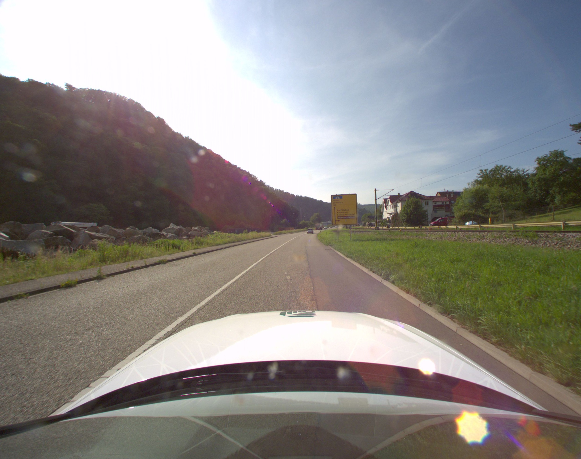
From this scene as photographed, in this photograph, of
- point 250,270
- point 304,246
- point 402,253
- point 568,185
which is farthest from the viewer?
point 568,185

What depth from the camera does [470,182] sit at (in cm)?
4589

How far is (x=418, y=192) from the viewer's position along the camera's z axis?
73.6 metres

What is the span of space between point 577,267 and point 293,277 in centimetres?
635

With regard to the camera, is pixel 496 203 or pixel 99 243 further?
pixel 496 203

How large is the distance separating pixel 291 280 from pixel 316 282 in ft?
2.69

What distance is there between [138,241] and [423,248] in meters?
15.9

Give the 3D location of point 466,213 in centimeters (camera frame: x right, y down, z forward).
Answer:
(2891, -254, 3656)

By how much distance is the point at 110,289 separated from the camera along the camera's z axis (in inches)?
226

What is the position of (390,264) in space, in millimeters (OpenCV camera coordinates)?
(3198, 1200, 7257)

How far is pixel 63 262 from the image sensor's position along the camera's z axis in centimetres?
793

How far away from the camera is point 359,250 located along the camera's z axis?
1174cm

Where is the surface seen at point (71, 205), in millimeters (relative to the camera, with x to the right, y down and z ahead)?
(-75189, -7683, 73261)

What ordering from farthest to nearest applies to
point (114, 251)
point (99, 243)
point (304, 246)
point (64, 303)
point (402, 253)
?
point (304, 246)
point (99, 243)
point (114, 251)
point (402, 253)
point (64, 303)

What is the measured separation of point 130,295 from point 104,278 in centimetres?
254

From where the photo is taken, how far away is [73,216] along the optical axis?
6718 centimetres

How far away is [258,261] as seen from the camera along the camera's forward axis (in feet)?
34.9

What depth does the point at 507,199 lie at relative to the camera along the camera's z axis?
41383mm

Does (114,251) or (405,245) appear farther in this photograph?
(405,245)

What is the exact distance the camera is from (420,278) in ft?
17.4

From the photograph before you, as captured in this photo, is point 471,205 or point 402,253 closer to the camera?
point 402,253

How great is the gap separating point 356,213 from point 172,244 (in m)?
15.9

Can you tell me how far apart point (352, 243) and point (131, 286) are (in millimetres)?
15433
